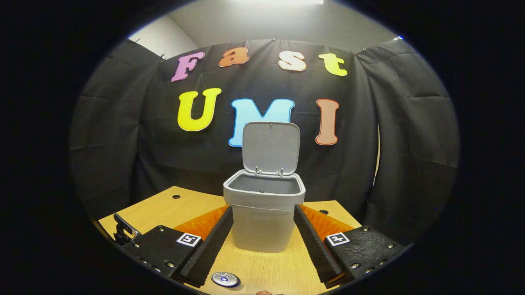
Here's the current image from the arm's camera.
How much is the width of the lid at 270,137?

194 mm

